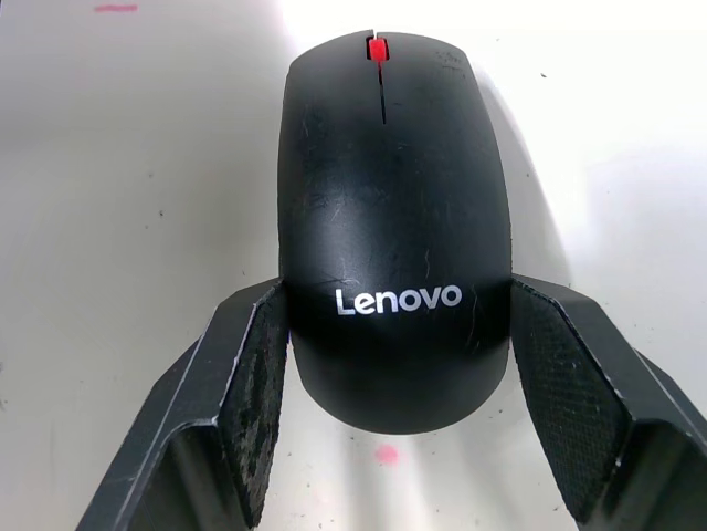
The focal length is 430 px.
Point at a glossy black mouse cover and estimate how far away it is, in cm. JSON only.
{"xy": [393, 224], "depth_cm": 8.9}
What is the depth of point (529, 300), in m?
0.083
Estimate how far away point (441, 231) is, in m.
0.089
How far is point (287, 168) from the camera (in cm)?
10.6
